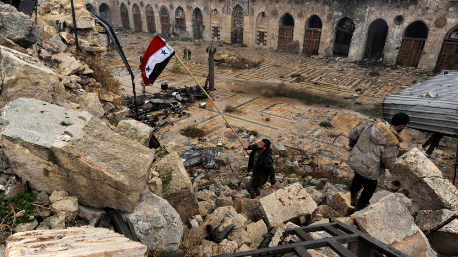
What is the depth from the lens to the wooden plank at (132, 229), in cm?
274.8
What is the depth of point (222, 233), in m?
3.350
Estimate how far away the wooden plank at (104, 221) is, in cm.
269.4
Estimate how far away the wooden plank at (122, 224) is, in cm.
268.8
